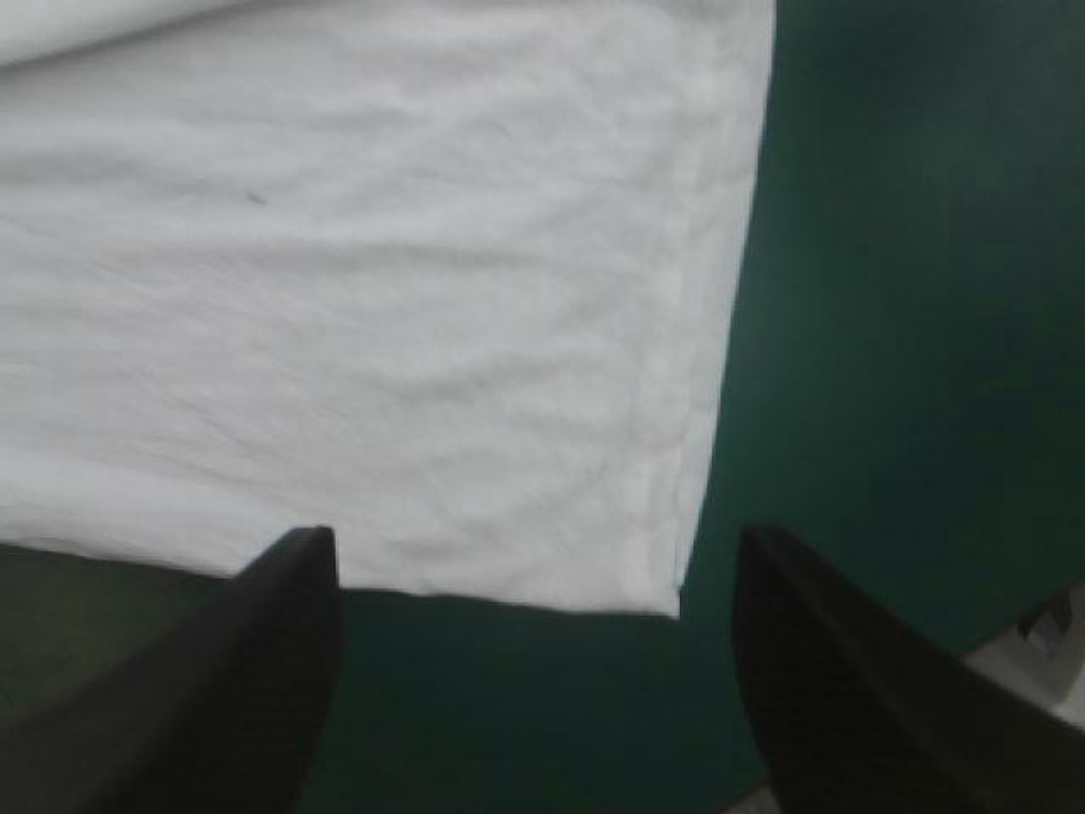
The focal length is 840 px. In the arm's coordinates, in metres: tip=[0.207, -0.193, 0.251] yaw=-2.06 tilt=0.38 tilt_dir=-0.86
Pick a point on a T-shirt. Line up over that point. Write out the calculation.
T-shirt: pixel (373, 289)
Going straight down, the gripper lands at: (470, 455)
Error right in the picture ≈ -0.031 m
Error up in the picture ≈ 0.058 m
Picture right, in the arm's axes = (cos(yaw), sin(yaw)) = (cos(-2.06), sin(-2.06)) = (-0.470, -0.883)
Picture up, in the arm's axes = (-sin(yaw), cos(yaw)) = (0.883, -0.470)
Move = error right * picture right + error up * picture up = -0.031 * (-0.470, -0.883) + 0.058 * (0.883, -0.470) = (0.066, 0.000) m
Target = tip + move = (0.207, -0.193) + (0.066, 0.000) = (0.273, -0.193) m
Distance to move = sqrt(0.066^2 + 0.000^2) = 0.066 m
Lined up before moving (within 0.02 m)? 0.066 >= 0.02, so no
